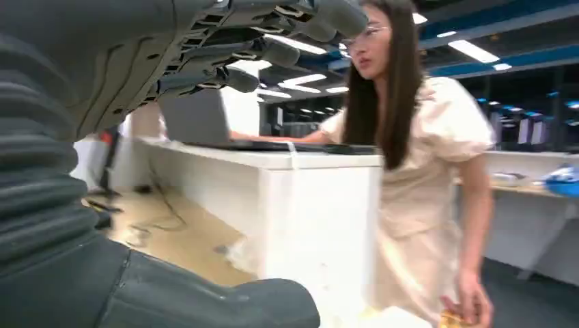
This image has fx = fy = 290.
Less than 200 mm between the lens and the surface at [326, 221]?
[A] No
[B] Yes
A
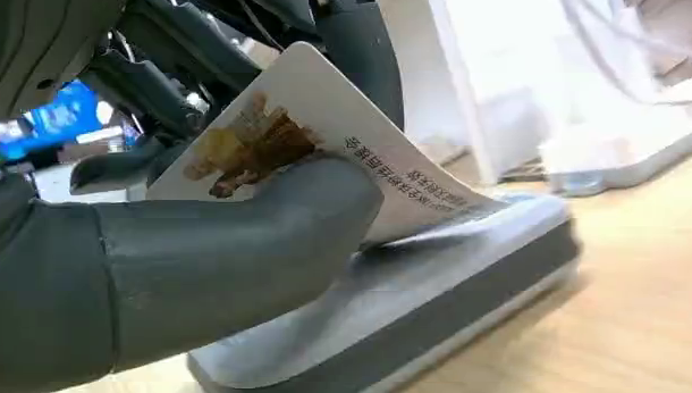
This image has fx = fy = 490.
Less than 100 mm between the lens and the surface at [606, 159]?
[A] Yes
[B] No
B
